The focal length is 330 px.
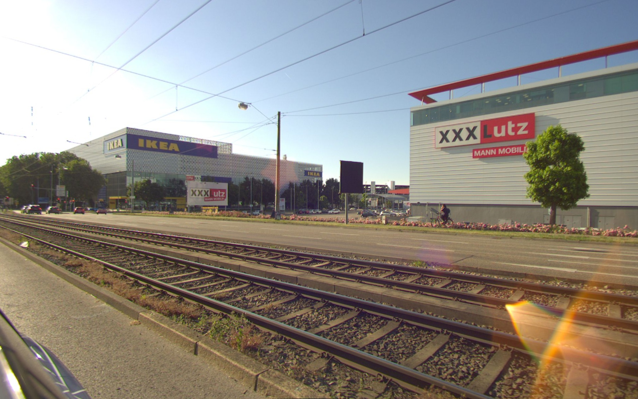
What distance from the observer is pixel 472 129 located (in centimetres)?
6578

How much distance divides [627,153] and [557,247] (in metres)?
53.9

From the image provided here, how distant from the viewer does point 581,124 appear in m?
54.6

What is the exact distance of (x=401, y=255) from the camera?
10882mm

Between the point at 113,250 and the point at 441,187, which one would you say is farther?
the point at 441,187

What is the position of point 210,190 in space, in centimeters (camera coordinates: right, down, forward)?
(-1919, -138, 6139)

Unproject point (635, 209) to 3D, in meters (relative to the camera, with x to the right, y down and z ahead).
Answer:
(48.66, 1.63, 50.14)

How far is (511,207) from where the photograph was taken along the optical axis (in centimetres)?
6149

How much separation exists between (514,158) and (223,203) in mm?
54888

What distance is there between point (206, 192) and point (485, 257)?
5630 cm

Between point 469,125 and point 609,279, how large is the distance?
65443 mm

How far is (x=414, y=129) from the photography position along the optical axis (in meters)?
74.7

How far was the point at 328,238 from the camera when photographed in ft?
55.7

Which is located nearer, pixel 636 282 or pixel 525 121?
pixel 636 282

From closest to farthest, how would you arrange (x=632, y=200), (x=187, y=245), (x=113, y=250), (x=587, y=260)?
(x=587, y=260) → (x=113, y=250) → (x=187, y=245) → (x=632, y=200)

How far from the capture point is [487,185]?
210 feet

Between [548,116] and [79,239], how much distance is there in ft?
225

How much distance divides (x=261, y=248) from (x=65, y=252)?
6.67 metres

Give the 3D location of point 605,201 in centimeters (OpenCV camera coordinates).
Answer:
(4603, 56, 5227)

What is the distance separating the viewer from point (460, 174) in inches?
2665

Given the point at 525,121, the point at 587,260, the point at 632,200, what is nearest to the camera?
the point at 587,260

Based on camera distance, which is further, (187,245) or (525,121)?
(525,121)

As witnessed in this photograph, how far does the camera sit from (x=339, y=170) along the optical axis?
28127mm
